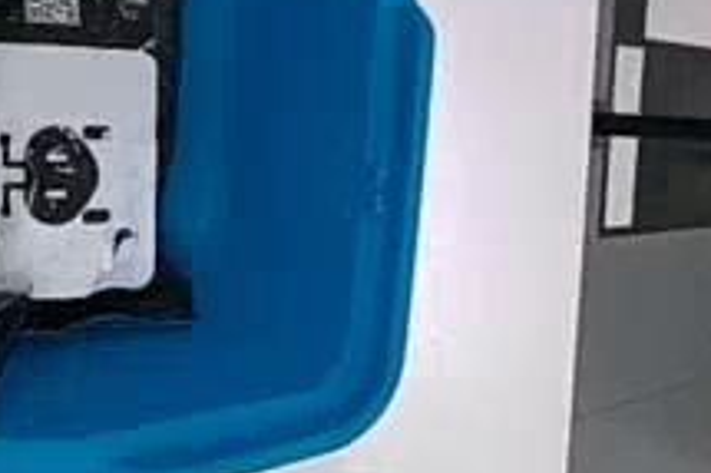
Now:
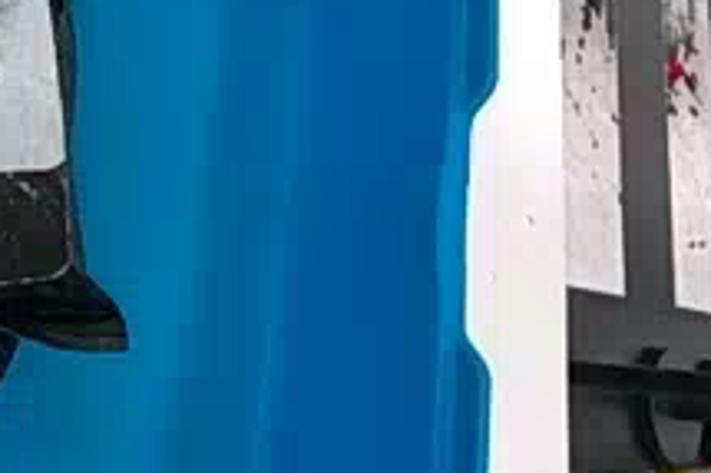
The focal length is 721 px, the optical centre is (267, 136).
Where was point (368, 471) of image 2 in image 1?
[310, 138]
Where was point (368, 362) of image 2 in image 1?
[312, 32]
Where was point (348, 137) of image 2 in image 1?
out of view
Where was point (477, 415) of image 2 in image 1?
[418, 74]
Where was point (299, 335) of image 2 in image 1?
[250, 16]
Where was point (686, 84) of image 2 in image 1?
out of view
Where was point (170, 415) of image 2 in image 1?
hidden
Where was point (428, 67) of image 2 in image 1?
out of view
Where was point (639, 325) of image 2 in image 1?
out of view
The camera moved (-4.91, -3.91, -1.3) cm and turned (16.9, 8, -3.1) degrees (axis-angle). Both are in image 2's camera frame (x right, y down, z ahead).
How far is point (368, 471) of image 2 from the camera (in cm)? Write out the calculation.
Same point in image 1: (310, 138)
Lens distortion: small
Corrected for the turn = (310, 138) rotated by (-16.9, -8, 3.1) degrees = (202, 357)
Shift in x = 202 - 368 = -166 px
Pixels from centre = 202 - 267 = -65 px
Depth = (focal length × move right - pixels from centre × move ahead) / shift = (721 × (-4.91) - (-65) × (-1.3)) / (-166) = (-3540.11 - 84.5) / (-166) = -3624.61 / (-166) = 21.8 cm
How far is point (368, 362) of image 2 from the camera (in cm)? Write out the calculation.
Same point in image 1: (312, 32)
Lens distortion: small
Corrected for the turn = (312, 32) rotated by (-16.9, -8, 3.1) degrees = (210, 246)
Shift in x = 210 - 368 = -158 px
Pixels from centre = 210 - 267 = -57 px
Depth = (focal length × move right - pixels from centre × move ahead) / shift = (721 × (-4.91) - (-57) × (-1.3)) / (-158) = (-3540.11 - 74.1) / (-158) = -3614.21 / (-158) = 22.9 cm
